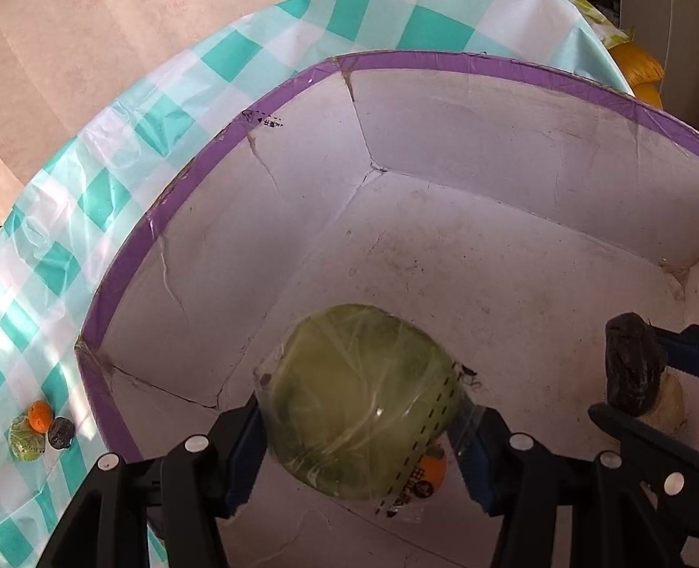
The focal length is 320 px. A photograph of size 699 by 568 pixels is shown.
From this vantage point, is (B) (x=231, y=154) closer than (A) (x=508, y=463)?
No

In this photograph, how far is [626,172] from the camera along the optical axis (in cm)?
13.6

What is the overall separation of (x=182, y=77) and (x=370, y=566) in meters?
0.466

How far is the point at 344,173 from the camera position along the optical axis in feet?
0.828

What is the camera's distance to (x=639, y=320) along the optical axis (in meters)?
0.076

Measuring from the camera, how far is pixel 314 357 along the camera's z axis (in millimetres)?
91

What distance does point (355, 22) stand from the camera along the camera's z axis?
23.0 centimetres

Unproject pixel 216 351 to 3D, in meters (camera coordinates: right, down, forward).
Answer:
(-0.087, 0.043, 0.197)

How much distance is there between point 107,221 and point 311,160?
0.877 ft

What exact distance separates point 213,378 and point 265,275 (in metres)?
0.079

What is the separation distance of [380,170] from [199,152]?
0.160 meters

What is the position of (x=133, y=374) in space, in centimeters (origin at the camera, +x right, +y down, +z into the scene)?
(-11.4, 4.6, 13.9)

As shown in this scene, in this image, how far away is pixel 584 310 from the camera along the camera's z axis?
0.169m

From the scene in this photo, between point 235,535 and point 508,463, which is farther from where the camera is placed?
point 235,535

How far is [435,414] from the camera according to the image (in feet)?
0.262

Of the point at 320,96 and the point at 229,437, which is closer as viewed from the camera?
the point at 229,437

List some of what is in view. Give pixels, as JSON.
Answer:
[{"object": "checked table", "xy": [73, 270]}]

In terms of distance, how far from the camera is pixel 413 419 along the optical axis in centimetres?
7.9
